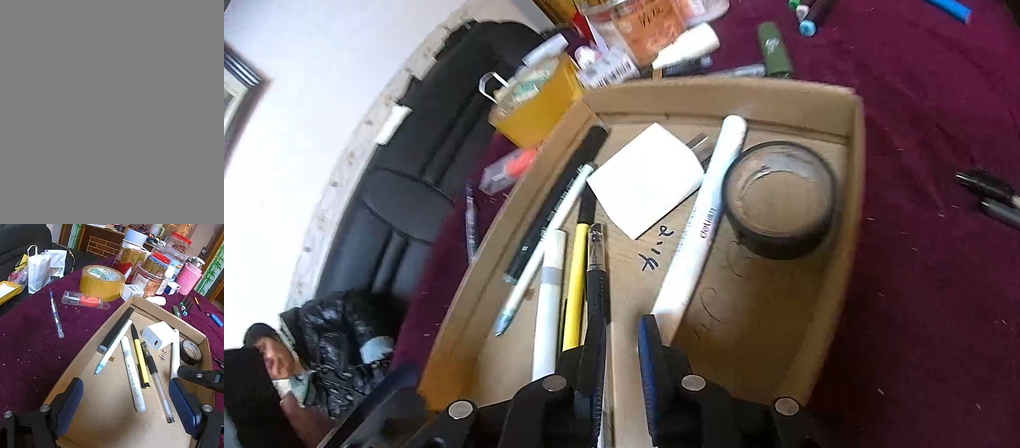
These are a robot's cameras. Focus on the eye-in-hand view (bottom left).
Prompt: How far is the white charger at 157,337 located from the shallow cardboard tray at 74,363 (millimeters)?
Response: It's about 153mm.

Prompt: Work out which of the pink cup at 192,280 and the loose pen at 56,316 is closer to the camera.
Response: Should be the loose pen.

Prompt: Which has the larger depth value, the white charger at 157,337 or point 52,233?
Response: I'd go with point 52,233.

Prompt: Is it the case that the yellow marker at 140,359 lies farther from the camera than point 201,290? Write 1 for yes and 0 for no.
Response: 0

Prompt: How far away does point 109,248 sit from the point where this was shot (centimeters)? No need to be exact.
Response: Approximately 116cm.

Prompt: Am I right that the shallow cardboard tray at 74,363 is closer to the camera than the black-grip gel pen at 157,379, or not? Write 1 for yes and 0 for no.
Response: 1

